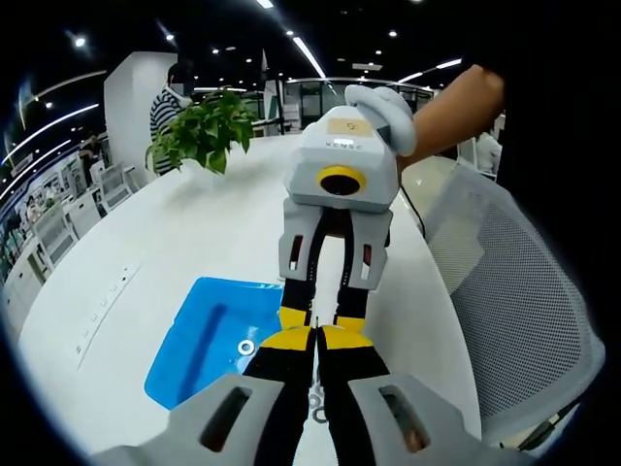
Operator: Tell me the distance between the camera and the spot at pixel (431, 194). Roughly is fine. Write numbers in words.
Robot: Two hundred thirty-nine centimetres.
Operator: Quick check: how far is the spot at pixel (468, 235) from the spot at pixel (410, 181)? Roughly is fine. Write numbers in words.
Robot: Two hundred eighty-seven centimetres.
Operator: For this image, determine the depth of the spot at pixel (236, 223). Roughly is fine. Write numbers in words.
Robot: Forty-three centimetres.
